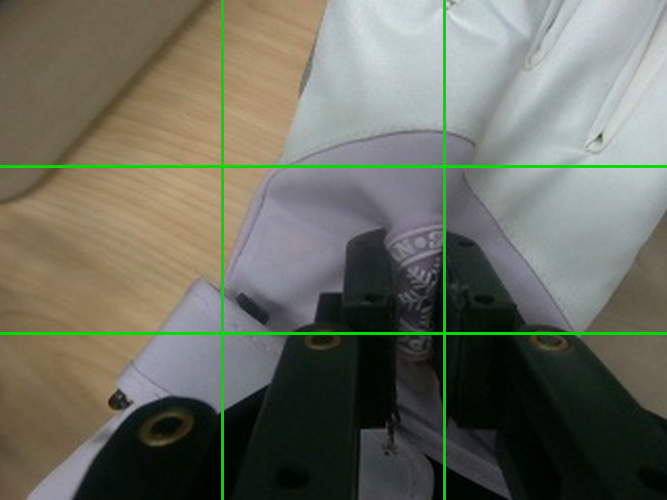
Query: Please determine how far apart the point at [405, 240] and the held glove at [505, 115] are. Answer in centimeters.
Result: roughly 4.1 cm
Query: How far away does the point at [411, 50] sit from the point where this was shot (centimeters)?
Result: roughly 9.4 cm
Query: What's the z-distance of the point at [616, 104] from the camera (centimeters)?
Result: roughly 10.6 cm
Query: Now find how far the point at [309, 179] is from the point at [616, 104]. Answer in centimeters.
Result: roughly 7.7 cm
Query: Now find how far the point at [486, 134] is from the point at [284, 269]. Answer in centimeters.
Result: roughly 5.9 cm
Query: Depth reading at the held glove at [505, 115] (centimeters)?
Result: roughly 10.6 cm
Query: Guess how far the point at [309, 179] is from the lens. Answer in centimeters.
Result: roughly 10.3 cm
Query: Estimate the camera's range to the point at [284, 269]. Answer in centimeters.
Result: roughly 11.0 cm
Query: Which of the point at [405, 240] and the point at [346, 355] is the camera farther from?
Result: the point at [405, 240]
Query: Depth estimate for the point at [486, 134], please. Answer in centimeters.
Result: roughly 10.7 cm
